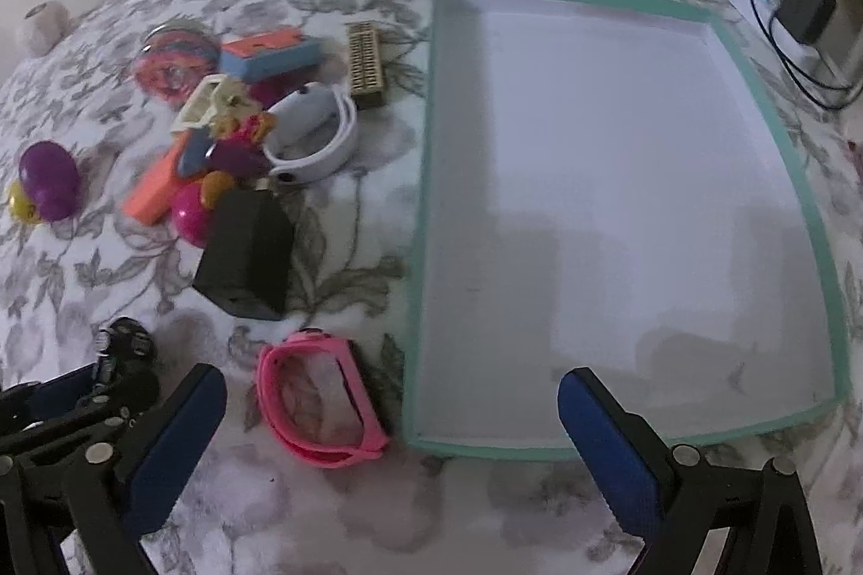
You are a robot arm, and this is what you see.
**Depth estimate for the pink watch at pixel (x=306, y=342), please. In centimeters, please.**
About 17.1 cm.

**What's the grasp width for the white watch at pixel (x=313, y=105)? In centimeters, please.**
About 5.6 cm.

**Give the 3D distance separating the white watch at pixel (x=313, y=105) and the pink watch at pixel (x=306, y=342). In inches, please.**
About 5.3 in.

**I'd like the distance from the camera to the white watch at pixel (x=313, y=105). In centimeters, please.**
About 22.3 cm.

